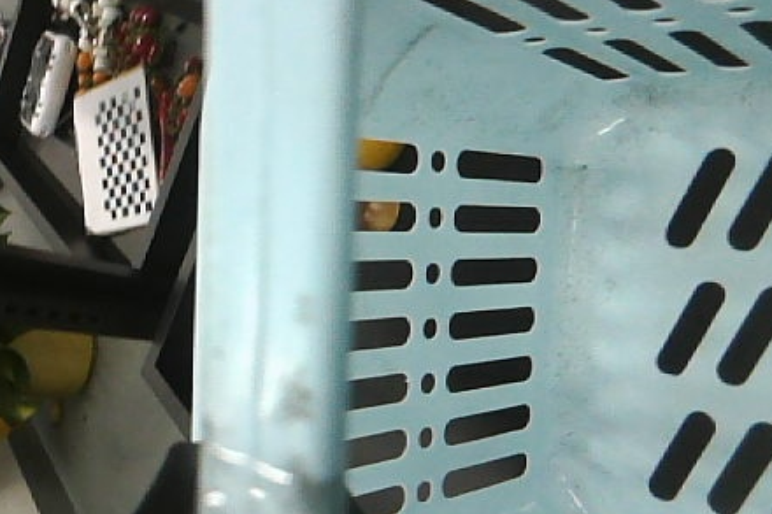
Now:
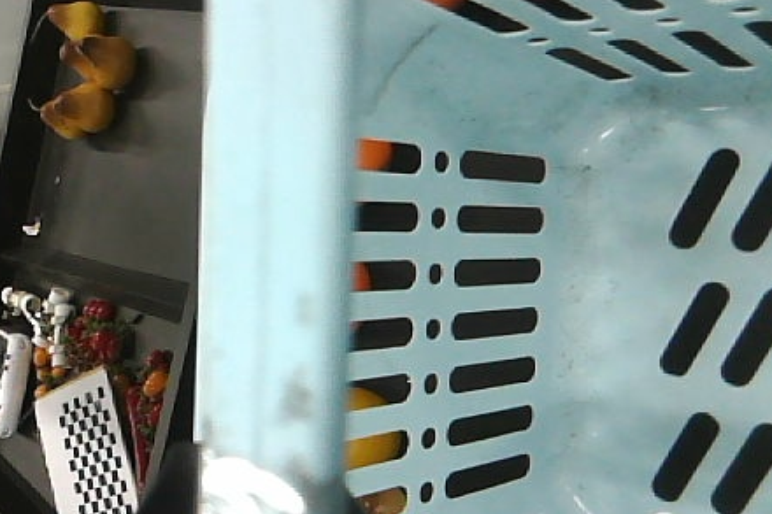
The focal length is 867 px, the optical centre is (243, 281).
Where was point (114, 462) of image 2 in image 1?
[141, 160]
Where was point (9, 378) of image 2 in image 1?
[52, 78]
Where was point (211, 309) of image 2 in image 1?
moved
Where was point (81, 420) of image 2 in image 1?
[115, 119]
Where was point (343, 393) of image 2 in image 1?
moved
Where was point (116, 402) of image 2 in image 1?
[150, 104]
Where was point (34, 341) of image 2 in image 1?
[79, 44]
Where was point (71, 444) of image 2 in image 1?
[103, 142]
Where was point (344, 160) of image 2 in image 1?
moved
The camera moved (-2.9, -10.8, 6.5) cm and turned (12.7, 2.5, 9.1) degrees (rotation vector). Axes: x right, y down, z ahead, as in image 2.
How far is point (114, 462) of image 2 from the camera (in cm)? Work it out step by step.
Same point in image 1: (141, 160)
Lens distortion: small
Corrected for the turn = (141, 160) rotated by (-12.7, -2.5, -9.1) degrees = (100, 373)
Parallax in y = 373 − 462 = -89 px
Pixels from centre = 373 − 281 = 92 px
Depth = (focal length × move down − pixels from centre × move ahead) ÷ parallax = (867 × (-10.8) − 92 × 6.5) ÷ (-89) = (-9363.6 − 598) ÷ (-89) = -9961.6 ÷ (-89) = 111.9 cm
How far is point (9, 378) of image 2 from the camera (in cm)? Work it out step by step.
Same point in image 1: (52, 78)
Lens distortion: small
Corrected for the turn = (52, 78) rotated by (-12.7, -2.5, -9.1) degrees = (2, 307)
Parallax in y = 307 − 378 = -71 px
Pixels from centre = 307 − 281 = 26 px
Depth = (focal length × move down − pixels from centre × move ahead) ÷ parallax = (867 × (-10.8) − 26 × 6.5) ÷ (-71) = (-9363.6 − 169) ÷ (-71) = -9532.6 ÷ (-71) = 134.3 cm
